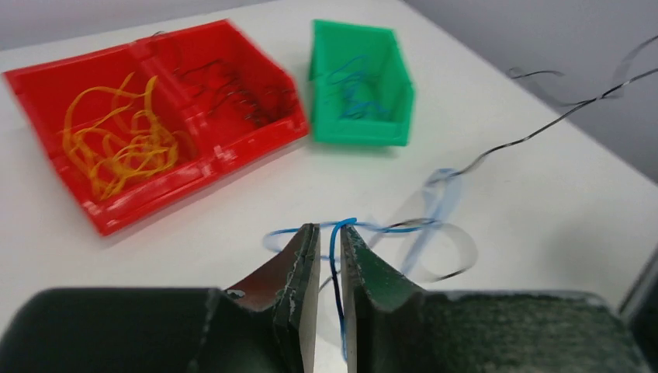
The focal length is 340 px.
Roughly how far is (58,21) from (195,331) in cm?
63.1

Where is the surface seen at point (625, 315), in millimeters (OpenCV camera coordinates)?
(331, 140, 366)

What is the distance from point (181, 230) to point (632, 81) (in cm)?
69.3

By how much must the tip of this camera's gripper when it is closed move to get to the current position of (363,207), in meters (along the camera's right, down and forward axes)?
(0.042, 0.002, 0.244)

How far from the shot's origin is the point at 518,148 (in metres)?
0.498

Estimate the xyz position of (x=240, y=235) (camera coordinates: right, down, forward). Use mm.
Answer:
(-90, 48, 349)

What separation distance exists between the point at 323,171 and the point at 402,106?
12.7 centimetres

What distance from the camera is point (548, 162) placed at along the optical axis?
0.490 m

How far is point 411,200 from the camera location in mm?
410

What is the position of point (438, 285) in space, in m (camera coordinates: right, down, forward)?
(0.115, 0.100, 0.350)

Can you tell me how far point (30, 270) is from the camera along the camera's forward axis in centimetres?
30.0

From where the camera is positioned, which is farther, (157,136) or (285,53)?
(285,53)

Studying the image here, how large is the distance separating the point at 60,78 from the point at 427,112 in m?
0.457

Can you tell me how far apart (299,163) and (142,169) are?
0.563 feet

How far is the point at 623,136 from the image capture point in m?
0.560

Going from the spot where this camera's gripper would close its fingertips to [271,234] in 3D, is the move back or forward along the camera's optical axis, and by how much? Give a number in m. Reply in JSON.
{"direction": "forward", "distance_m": 0.206}

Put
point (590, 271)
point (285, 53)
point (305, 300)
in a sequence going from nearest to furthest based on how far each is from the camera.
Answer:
point (305, 300)
point (590, 271)
point (285, 53)

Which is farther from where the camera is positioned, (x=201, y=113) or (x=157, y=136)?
(x=157, y=136)

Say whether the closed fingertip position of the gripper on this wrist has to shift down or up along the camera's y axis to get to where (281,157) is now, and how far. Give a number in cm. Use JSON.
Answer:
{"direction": "up", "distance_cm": 5.8}

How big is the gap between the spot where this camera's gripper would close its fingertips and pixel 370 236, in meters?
0.229

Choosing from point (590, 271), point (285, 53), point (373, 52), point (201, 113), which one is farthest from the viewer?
point (285, 53)

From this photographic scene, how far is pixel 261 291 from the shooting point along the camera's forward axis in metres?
0.074

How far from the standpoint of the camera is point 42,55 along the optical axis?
1.502 feet

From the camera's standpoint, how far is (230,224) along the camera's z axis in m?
0.354

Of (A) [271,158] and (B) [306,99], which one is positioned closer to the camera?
(A) [271,158]

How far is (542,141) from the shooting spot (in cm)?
51.6

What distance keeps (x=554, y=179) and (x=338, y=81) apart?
1.121 ft
